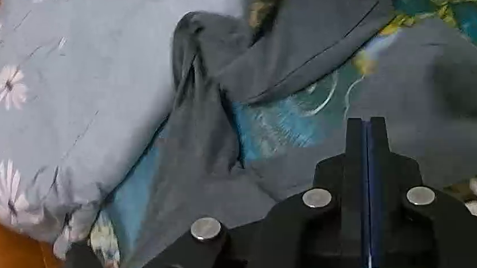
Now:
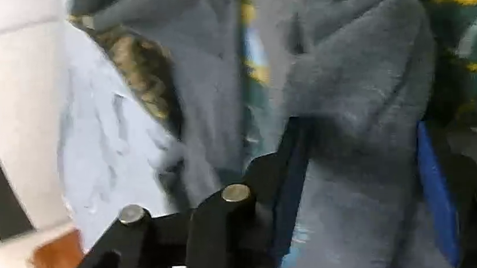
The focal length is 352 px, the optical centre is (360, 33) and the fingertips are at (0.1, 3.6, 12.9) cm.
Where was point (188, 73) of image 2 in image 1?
[296, 14]
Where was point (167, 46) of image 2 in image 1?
out of view
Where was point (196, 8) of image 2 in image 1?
out of view
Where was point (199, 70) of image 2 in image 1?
[312, 21]
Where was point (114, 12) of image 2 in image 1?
out of view
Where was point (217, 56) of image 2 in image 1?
[342, 32]
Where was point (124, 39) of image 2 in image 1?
out of view
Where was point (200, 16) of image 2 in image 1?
[357, 4]
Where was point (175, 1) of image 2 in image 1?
out of view
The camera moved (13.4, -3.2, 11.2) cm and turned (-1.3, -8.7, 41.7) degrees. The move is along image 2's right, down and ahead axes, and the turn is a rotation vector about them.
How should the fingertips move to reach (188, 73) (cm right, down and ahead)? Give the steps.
Match in image 1: (296, 14)
Lens distortion: too large to triangulate
Estimated depth ≈ 26.5 cm
Right of the camera ≈ -14.1 cm
Down from the camera ≈ 3.3 cm
From the fingertips = (right, down, depth) − fingertips = (-14.1, 3.3, 26.5) − (0.1, 3.6, 12.9) = (-14.2, -0.3, 13.6) cm
Would the fingertips close on that exact spot? no
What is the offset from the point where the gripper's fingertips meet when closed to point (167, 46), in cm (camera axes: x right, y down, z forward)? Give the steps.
Match in image 1: out of view, so can't triangulate
Estimated depth ≈ 25.4 cm
Right of the camera ≈ -15.6 cm
Down from the camera ≈ 1.0 cm
From the fingertips = (right, down, depth) − fingertips = (-15.6, 1.0, 25.4) − (0.1, 3.6, 12.9) = (-15.7, -2.6, 12.5) cm
Would the fingertips close on that exact spot? no
